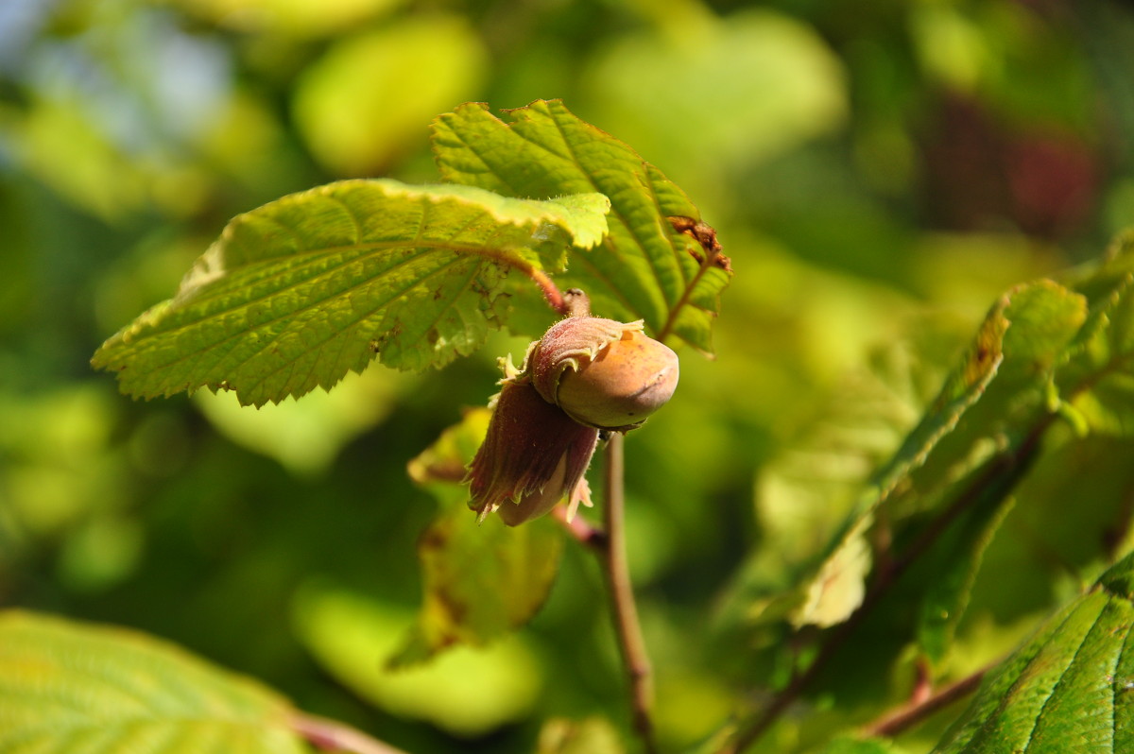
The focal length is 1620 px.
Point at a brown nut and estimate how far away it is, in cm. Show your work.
Position in the image: (603, 372)
Edges: (529, 357), (676, 386)
Apparent span = √((676 − 529)² + (386 − 357)²) = 150 px
Actual span ≈ 2.0 cm
Depth = focal length × actual span / apparent span = 1620 × 2.0 / 150 = 21.6 cm
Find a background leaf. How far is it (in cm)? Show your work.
Position in the image: (341, 289)
Edges: (92, 362), (605, 208)
Apparent span = √((605 − 92)² + (362 − 208)²) = 536 px
Actual span ≈ 7.7 cm
Depth = focal length × actual span / apparent span = 1620 × 7.7 / 536 = 23.3 cm
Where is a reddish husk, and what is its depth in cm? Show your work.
Position in the image: (529, 457)
Edges: (508, 523), (548, 402)
Apparent span = √((548 − 508)² + (523 − 402)²) = 127 px
Actual span ≈ 1.8 cm
Depth = focal length × actual span / apparent span = 1620 × 1.8 / 127 = 23.0 cm
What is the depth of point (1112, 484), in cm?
31.2
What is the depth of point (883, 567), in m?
0.31
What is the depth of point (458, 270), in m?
0.24
